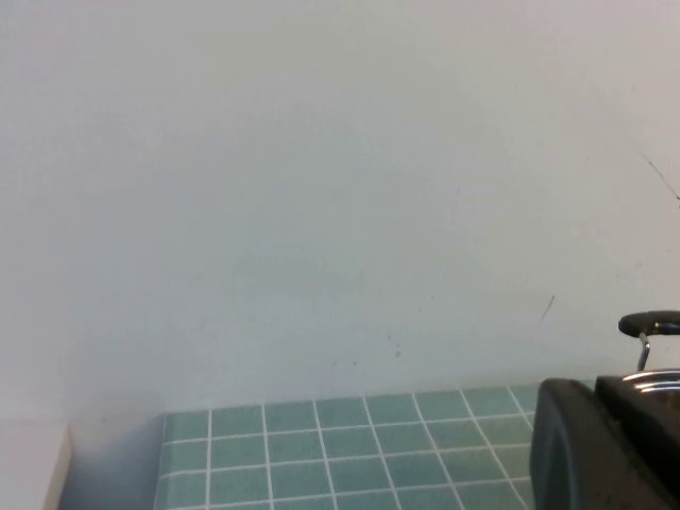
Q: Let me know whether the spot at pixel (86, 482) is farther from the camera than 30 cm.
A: Yes
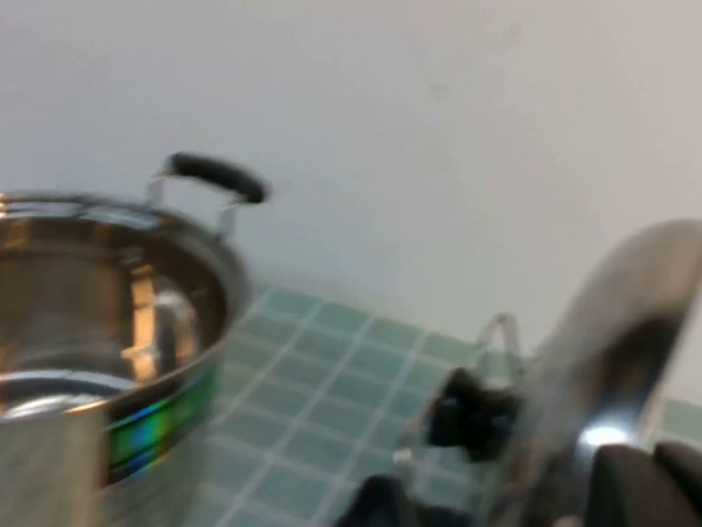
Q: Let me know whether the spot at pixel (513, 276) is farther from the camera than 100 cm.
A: No
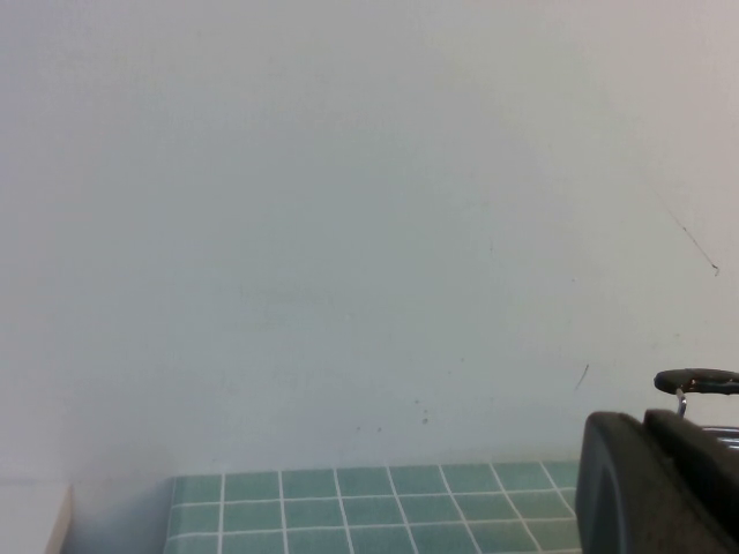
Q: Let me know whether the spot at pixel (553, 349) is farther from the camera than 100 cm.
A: No
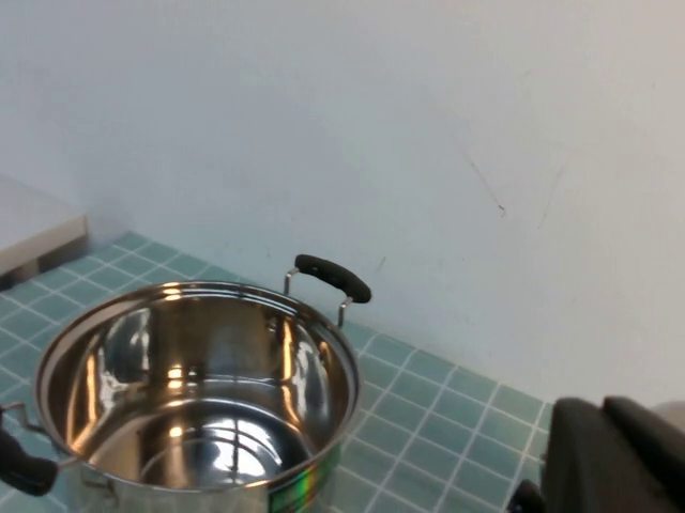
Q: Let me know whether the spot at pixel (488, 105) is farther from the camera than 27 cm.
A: Yes
